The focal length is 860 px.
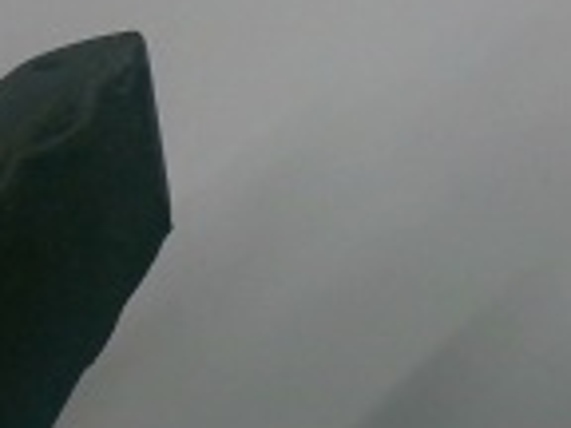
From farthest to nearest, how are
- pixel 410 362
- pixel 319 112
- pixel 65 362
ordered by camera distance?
pixel 319 112 > pixel 410 362 > pixel 65 362

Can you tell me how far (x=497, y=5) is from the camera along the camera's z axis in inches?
6.36

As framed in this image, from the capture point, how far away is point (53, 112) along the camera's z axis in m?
0.08

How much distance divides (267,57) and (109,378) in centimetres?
6.4

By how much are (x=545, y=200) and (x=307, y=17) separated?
0.06 m

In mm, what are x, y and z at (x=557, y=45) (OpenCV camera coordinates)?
(50, -31, 153)

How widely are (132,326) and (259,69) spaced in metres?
0.05

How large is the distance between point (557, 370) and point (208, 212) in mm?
63

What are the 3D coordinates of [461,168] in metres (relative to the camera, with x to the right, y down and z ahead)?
(0.030, -0.008, 0.145)

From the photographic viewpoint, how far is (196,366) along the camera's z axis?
0.14m

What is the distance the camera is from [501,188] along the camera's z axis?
14.1 cm

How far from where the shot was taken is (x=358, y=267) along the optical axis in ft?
0.46

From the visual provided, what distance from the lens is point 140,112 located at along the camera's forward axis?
9.3 cm

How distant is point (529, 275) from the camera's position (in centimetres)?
13.2

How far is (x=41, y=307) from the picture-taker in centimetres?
8.0

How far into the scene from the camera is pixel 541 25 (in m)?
0.16

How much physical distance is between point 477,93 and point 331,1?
3.8 centimetres

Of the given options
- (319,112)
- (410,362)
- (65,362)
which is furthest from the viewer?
(319,112)

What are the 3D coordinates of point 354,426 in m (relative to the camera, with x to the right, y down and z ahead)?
(0.010, 0.030, 0.127)

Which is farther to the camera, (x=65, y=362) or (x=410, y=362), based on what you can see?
(x=410, y=362)

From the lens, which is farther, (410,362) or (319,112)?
(319,112)
